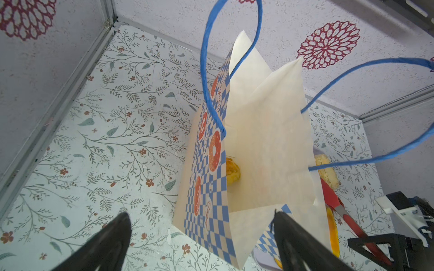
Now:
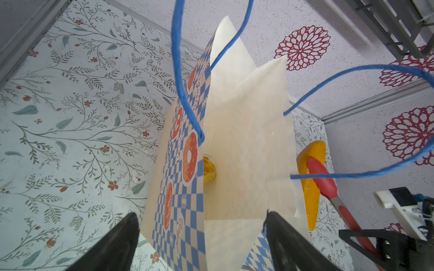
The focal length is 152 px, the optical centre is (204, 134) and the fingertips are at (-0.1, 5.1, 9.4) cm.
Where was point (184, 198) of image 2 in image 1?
[211, 184]
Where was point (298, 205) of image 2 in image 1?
[317, 194]
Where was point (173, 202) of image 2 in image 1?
[201, 190]
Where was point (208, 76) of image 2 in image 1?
[227, 84]
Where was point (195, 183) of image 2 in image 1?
[219, 170]
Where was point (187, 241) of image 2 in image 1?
[215, 217]
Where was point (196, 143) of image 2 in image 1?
[219, 138]
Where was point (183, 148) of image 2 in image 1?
[209, 145]
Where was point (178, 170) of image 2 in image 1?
[205, 164]
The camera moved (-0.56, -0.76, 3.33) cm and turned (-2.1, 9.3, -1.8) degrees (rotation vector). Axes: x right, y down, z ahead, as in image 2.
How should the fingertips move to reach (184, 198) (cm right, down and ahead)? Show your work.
In image 1: (211, 184)
Lens distortion: small
Without the rotation = (211, 184) rotated by (2.1, -9.3, 1.8) degrees = (185, 178)
Shift in y = 178 − 198 = -20 px
Pixels from centre = 178 − 134 = 44 px
Depth = (focal length × move down − pixels from centre × move ahead) ÷ shift = (152 × (-0.76) − 44 × 3.33) ÷ (-20) = (-115.52 − 146.52) ÷ (-20) = -262.04 ÷ (-20) = 13.1 cm
Right of the camera ≈ -1.7 cm
Down from the camera ≈ 5.2 cm
From the fingertips = (right, down, depth) − fingertips = (-1.7, 5.2, 13.1) − (-0.1, 5.1, 9.4) = (-1.6, 0.1, 3.7) cm
Between the fingers? no
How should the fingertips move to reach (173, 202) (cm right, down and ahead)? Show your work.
In image 1: (201, 190)
Lens distortion: small
Without the rotation = (201, 190) rotated by (2.1, -9.3, 1.8) degrees = (175, 184)
Shift in y = 184 − 202 = -18 px
Pixels from centre = 184 − 134 = 50 px
Depth = (focal length × move down − pixels from centre × move ahead) ÷ shift = (152 × (-0.76) − 50 × 3.33) ÷ (-18) = (-115.52 − 166.5) ÷ (-18) = -282.02 ÷ (-18) = 15.7 cm
Right of the camera ≈ -3.2 cm
Down from the camera ≈ 6.6 cm
From the fingertips = (right, down, depth) − fingertips = (-3.2, 6.6, 15.7) − (-0.1, 5.1, 9.4) = (-3.1, 1.5, 6.3) cm
Between the fingers? no
